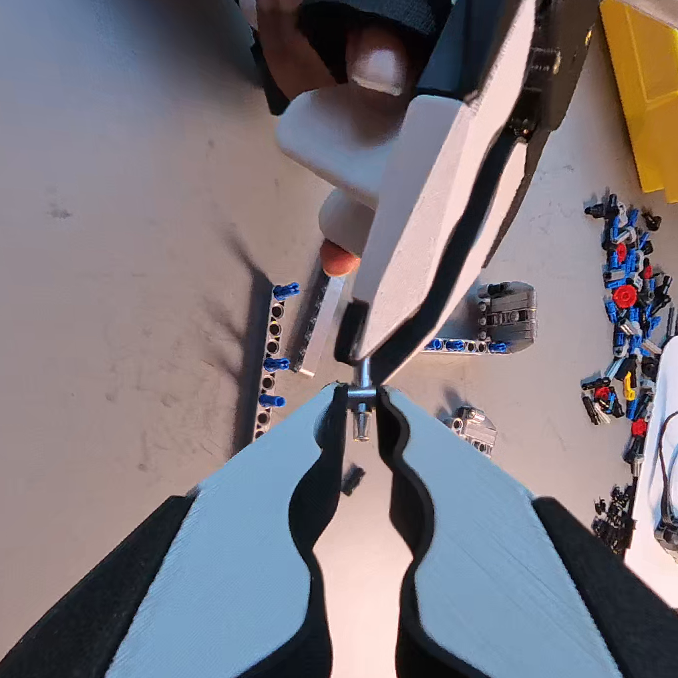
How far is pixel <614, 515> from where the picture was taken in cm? Looks like 38 centimetres.
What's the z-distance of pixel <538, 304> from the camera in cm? About 35 centimetres.
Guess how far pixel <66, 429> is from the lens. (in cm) Maybe 21 centimetres.
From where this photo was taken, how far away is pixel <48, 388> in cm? 21 centimetres, roughly.
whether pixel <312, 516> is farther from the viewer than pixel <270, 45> no
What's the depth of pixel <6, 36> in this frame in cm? 22 centimetres, roughly.
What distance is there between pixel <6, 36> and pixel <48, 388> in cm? They're about 12 centimetres apart.
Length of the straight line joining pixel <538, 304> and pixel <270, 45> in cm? Close to 22 centimetres.
